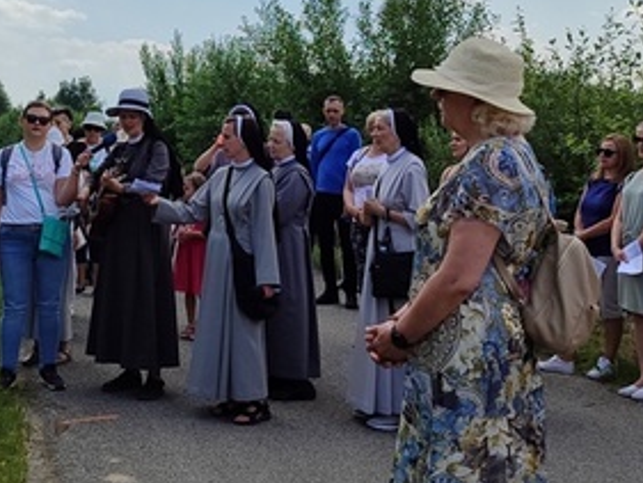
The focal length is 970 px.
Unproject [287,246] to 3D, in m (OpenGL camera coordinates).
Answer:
(-0.28, -0.03, -7.70)

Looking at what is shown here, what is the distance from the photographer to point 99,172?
7.82 metres

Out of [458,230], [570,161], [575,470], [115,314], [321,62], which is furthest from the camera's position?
[321,62]

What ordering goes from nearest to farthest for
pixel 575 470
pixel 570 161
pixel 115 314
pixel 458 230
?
pixel 458 230 → pixel 575 470 → pixel 115 314 → pixel 570 161

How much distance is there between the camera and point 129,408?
6.93 meters

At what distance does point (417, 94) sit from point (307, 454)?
14411 millimetres

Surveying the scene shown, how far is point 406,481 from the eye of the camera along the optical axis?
335 cm

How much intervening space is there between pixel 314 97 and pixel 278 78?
1033 millimetres

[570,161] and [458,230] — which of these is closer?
[458,230]

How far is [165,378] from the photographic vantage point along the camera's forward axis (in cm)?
791

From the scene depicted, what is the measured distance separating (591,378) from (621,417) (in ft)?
3.85

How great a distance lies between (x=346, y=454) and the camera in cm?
612

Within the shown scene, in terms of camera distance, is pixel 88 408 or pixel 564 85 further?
pixel 564 85

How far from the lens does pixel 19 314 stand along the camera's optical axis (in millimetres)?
7055

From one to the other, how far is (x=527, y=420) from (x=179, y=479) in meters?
2.76

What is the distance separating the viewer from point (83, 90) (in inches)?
2638

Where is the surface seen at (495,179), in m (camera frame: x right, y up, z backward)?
(0.52, 0.20, -3.10)

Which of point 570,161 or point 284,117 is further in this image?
point 570,161

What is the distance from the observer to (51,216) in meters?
7.12

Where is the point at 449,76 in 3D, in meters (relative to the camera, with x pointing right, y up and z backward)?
(0.41, 0.54, -3.23)

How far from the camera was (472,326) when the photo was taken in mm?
3192

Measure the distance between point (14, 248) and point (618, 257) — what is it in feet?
14.7

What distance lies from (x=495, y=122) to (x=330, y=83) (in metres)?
18.2
